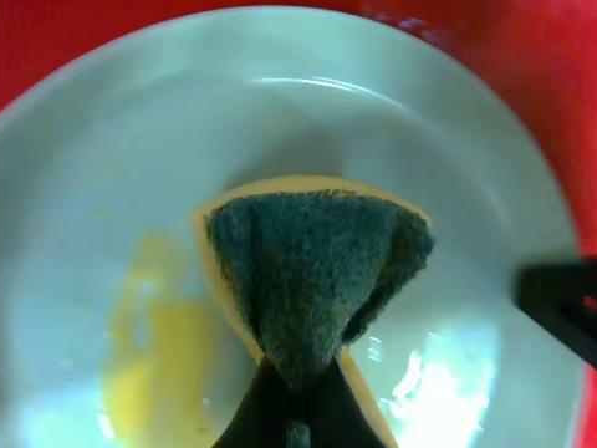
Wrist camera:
What's the range from the camera to the point at <449, 269> (inches)? Tell me briefly. The point at <449, 269> sits 5 inches from the camera.
What's the range from the camera to the point at <16, 266> (inches)? Tell me briefly. The point at <16, 266> sits 4 inches from the camera.
What's the range from the camera to the point at <136, 208> (inches)? Tell me briefly. The point at <136, 208> sits 4 inches from the camera.
What's the range from the camera to the point at <31, 162> (inches)? Tell me briefly. The point at <31, 162> sits 4 inches from the camera.
What's the range from the camera to the point at <326, 250> (inches)? Tell me briefly. The point at <326, 250> sits 3 inches from the camera.
What's the range from the camera to the point at <556, 253> (inches)? Tell me briefly. The point at <556, 253> sits 6 inches from the camera.
Depth reading at the point at <70, 140> (inches)? Tell me briefly. In this image, the depth of the point at <70, 140> is roughly 4 inches.
